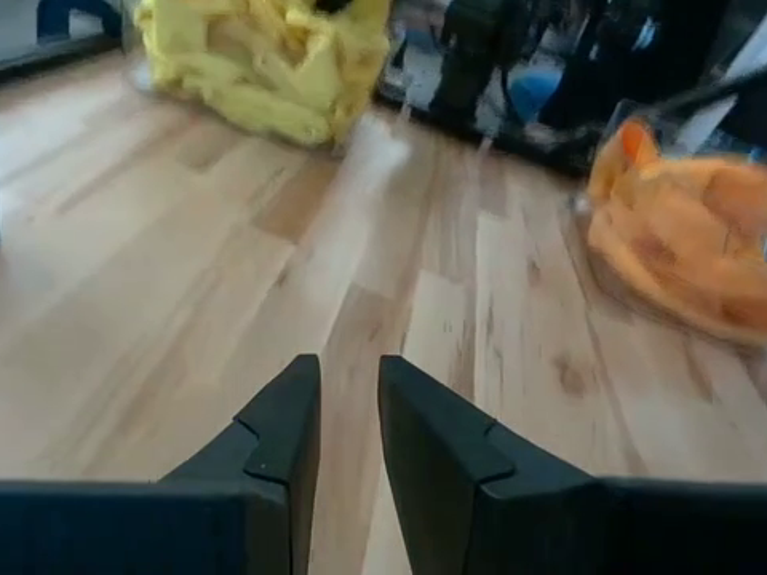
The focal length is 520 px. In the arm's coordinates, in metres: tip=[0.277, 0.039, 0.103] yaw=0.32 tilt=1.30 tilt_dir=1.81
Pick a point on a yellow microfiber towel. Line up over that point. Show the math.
Yellow microfiber towel: at (274, 61)
Where the gripper would land: below the picture
Offset right in the picture ≈ -0.032 m
Offset up in the picture ≈ 0.408 m
Picture right, in the arm's axes = (cos(yaw), sin(yaw)) = (cos(0.32), sin(0.32)) = (0.949, 0.315)
Picture up, in the arm's axes = (-sin(yaw), cos(yaw)) = (-0.315, 0.949)
Move = offset right · picture right + offset up · picture up = -0.032 · (0.949, 0.315) + 0.408 · (-0.315, 0.949) = (-0.159, 0.377) m
New position = tip + move = (0.277, 0.039) + (-0.159, 0.377) = (0.118, 0.416) m
Distance to move = √((-0.159)² + 0.377²) = 0.409 m
Lined up to begin with (within 0.02 m)? 0.409 ≥ 0.02, so no
